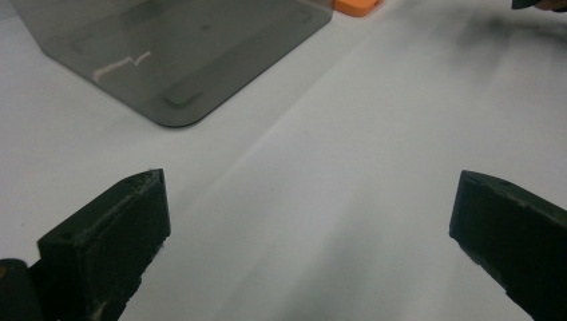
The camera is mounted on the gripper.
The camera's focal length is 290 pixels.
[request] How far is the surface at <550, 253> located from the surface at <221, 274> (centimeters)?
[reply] 12.2 centimeters.
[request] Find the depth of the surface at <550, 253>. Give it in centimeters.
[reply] 6.1 centimeters.
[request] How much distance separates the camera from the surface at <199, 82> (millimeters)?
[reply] 223 millimeters.
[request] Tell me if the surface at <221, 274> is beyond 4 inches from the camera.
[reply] Yep.
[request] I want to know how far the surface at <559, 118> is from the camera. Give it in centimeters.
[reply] 23.3 centimeters.
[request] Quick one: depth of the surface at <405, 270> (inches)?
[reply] 5.8 inches.
